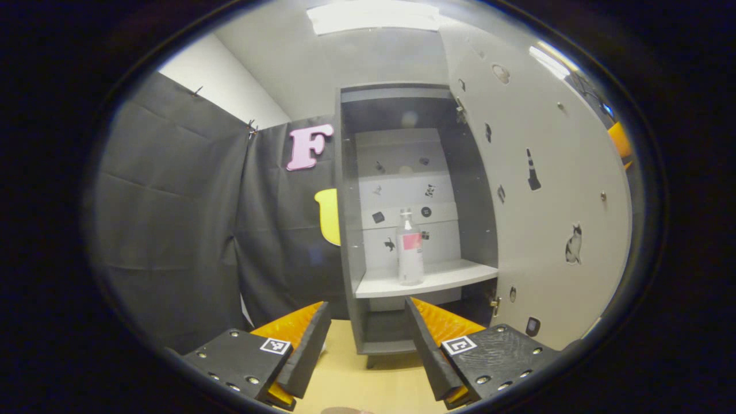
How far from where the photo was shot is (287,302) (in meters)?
0.812

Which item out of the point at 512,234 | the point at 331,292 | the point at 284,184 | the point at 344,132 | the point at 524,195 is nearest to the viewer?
the point at 524,195

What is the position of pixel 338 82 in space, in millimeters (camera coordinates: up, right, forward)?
(1848, -363, 1832)

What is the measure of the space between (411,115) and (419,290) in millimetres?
663

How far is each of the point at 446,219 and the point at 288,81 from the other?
8.405 ft

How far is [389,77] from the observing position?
1.728 m

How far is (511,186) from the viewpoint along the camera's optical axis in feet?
0.977

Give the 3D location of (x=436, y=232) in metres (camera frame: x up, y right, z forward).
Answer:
(-0.104, 0.262, 0.652)

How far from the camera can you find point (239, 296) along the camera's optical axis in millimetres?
729

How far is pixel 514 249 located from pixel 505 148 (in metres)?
0.249

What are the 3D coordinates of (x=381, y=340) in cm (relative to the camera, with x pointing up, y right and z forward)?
(-41.2, 4.2, 38.2)

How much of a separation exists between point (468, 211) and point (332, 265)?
646 millimetres

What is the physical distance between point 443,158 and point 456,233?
0.356 metres

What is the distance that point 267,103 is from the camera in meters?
1.836

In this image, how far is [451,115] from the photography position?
1.723 feet

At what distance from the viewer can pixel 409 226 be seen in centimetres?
42.7

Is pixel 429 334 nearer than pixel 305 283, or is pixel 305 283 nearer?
pixel 429 334

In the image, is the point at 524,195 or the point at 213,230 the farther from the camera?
the point at 213,230

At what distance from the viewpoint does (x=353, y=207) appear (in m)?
0.515

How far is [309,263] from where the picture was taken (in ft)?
2.750

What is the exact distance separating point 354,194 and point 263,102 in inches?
91.29

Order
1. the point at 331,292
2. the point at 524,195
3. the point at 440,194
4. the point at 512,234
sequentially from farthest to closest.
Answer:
the point at 331,292, the point at 440,194, the point at 512,234, the point at 524,195

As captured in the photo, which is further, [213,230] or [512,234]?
[213,230]
